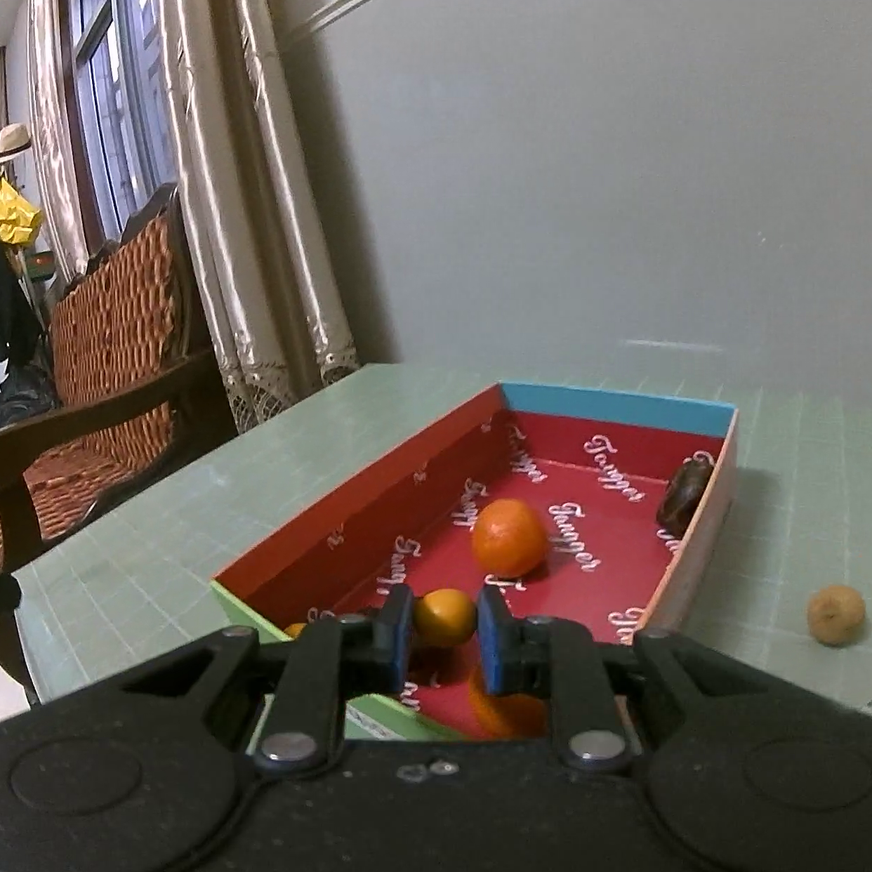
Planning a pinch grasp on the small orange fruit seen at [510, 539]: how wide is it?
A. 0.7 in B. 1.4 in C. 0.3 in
B
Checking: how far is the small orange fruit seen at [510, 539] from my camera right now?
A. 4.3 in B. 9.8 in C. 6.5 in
B
